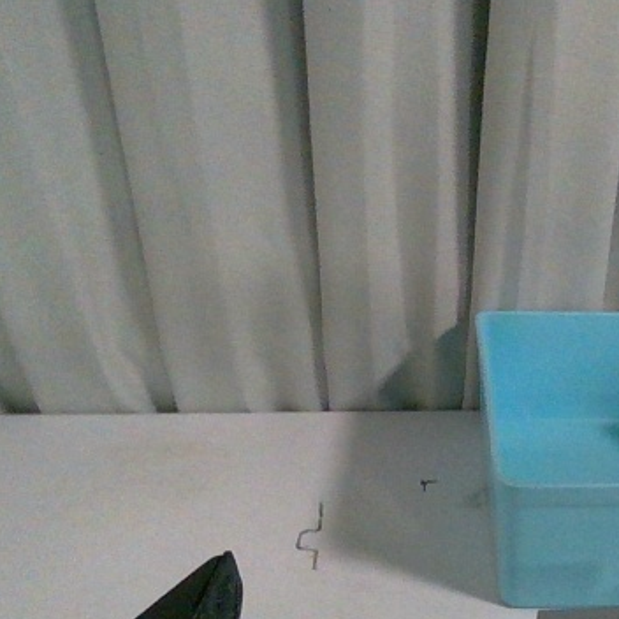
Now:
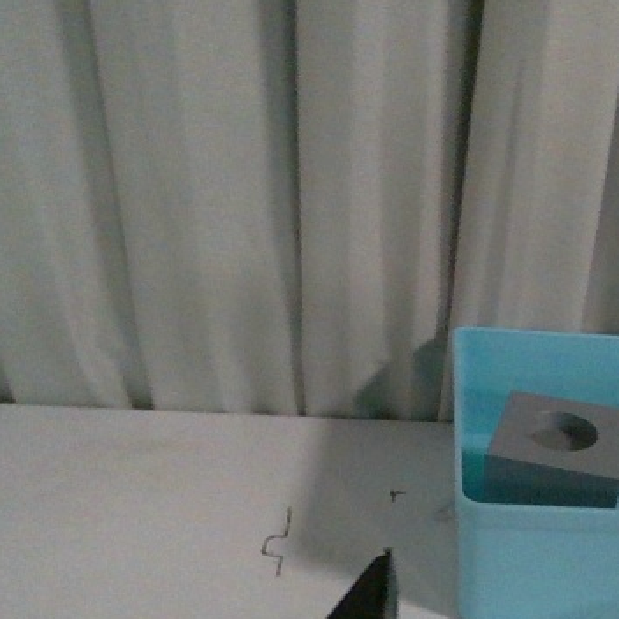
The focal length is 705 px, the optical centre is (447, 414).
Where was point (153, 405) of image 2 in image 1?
[177, 408]
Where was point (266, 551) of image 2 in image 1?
[300, 545]
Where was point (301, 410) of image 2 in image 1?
[326, 405]
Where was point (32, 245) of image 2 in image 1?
[50, 253]
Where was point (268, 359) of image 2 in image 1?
[289, 356]
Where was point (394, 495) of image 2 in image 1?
[425, 484]
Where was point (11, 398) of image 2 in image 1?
[36, 408]
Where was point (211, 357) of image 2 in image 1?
[233, 357]
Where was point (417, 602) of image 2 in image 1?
[456, 589]
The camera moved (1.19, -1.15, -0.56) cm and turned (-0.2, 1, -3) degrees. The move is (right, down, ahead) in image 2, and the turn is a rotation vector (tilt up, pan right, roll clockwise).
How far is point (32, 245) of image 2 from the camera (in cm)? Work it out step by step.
Same point in image 1: (50, 253)
Lens distortion: small
Corrected for the turn = (50, 253) rotated by (0.2, -1, 3) degrees = (42, 228)
Shift in y = 228 - 245 = -17 px
Pixels from centre = 228 - 414 = -186 px
Depth = (focal length * move down - pixels from centre * move ahead) / shift = (705 * (-1.15) - (-186) * (-0.56)) / (-17) = (-810.75 - 104.16) / (-17) = -914.91 / (-17) = 53.8 cm
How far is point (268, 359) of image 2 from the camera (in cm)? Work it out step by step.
Same point in image 1: (289, 356)
Lens distortion: small
Corrected for the turn = (289, 356) rotated by (0.2, -1, 3) degrees = (279, 345)
Shift in y = 345 - 359 = -14 px
Pixels from centre = 345 - 414 = -69 px
Depth = (focal length * move down - pixels from centre * move ahead) / shift = (705 * (-1.15) - (-69) * (-0.56)) / (-14) = (-810.75 - 38.64) / (-14) = -849.39 / (-14) = 60.7 cm
